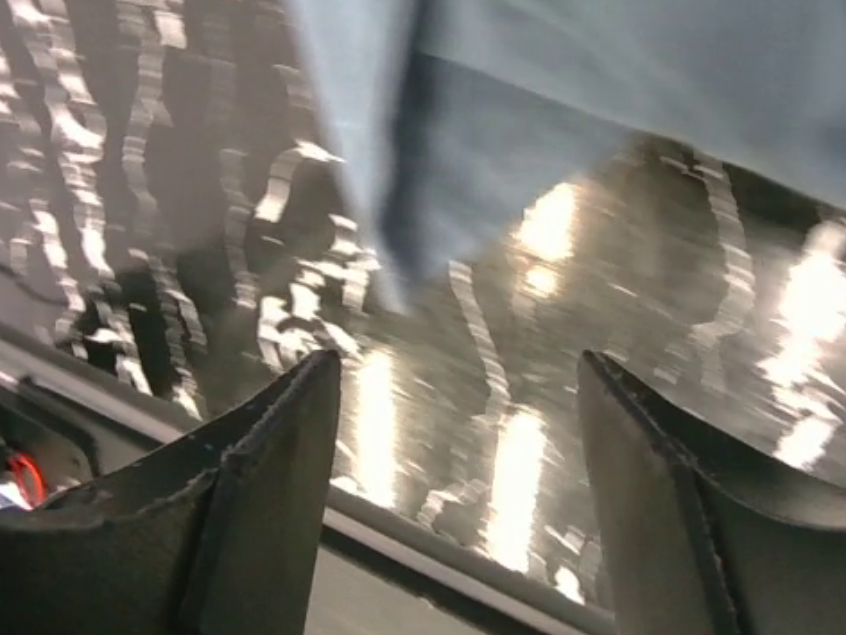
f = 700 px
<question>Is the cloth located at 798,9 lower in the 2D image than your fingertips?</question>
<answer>No.</answer>
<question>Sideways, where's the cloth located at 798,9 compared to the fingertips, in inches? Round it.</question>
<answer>Should be 3 in to the right.</answer>
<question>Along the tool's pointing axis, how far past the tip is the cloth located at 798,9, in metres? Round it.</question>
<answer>Estimated 0.06 m.</answer>
